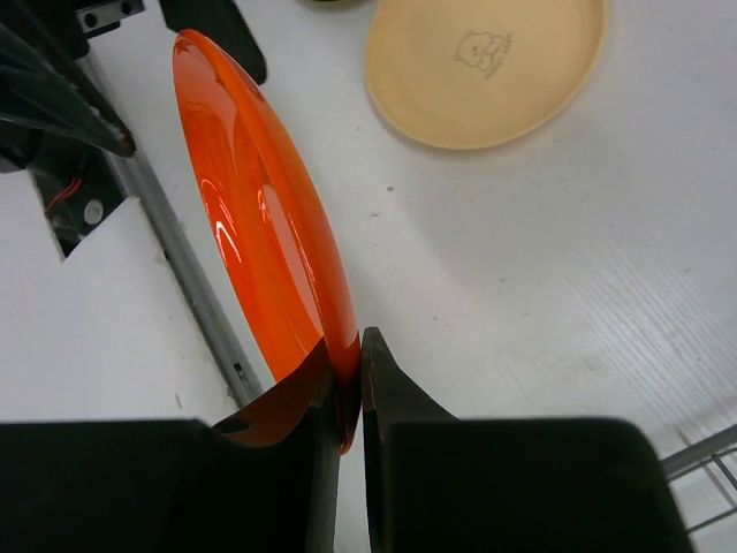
The z-distance from the camera to the peach plate located at 484,65 is 0.392 meters.
From the viewpoint of this photo, point 138,106 is 0.536 meters away.
Point 500,348 appears at a camera distance of 0.363 meters.
